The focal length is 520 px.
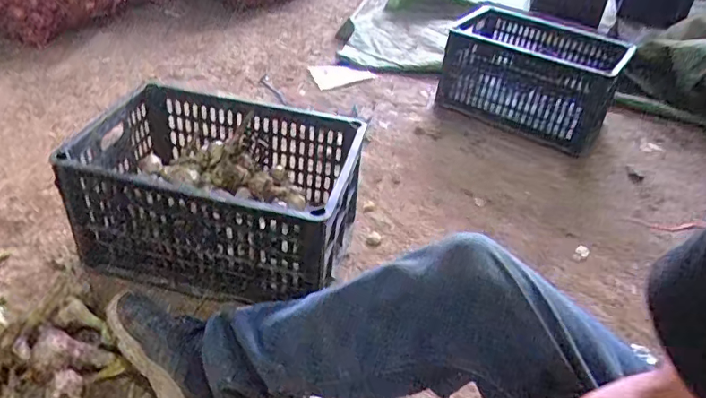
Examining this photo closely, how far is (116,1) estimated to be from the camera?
66.37 inches

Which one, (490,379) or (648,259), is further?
(648,259)

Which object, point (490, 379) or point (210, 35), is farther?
point (210, 35)

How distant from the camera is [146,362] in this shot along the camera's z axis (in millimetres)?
720

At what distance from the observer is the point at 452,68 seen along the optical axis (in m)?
1.61

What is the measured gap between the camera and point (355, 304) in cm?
59.4

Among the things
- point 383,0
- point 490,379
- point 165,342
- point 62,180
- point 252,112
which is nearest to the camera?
point 490,379

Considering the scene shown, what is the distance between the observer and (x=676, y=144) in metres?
1.58

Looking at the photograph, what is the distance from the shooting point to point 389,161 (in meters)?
1.31

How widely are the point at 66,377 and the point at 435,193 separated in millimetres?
830

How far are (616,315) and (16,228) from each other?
1174mm

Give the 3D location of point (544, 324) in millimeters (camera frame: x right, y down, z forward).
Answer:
(176, 116, 482)

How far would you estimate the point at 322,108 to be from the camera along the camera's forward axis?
59.68 inches

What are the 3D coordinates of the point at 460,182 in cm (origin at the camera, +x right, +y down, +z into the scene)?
(26.5, -4.1, 129.0)

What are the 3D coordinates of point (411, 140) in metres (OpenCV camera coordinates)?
(0.157, -0.157, 1.406)

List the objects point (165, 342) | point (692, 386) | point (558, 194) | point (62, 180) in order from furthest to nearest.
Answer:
point (558, 194) → point (62, 180) → point (165, 342) → point (692, 386)

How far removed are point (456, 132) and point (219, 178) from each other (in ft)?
2.37

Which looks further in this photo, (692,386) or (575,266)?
(575,266)

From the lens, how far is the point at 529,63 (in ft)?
4.57

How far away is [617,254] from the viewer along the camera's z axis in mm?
1137

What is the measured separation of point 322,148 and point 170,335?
0.45 meters

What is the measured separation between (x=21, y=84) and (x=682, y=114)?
2.06 m

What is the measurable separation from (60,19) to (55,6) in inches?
1.56
